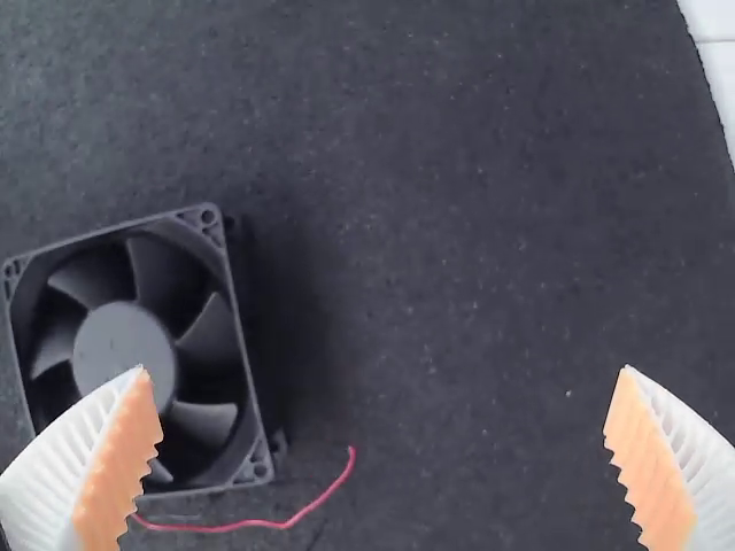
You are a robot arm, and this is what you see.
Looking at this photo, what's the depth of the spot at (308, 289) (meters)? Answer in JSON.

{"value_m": 0.226}

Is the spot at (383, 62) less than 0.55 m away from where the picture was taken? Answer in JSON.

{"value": true}

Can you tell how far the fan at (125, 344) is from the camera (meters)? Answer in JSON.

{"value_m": 0.200}

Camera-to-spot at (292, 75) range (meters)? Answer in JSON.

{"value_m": 0.229}

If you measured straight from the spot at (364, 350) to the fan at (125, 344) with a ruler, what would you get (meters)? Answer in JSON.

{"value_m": 0.085}

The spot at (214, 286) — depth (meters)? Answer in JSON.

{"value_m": 0.205}

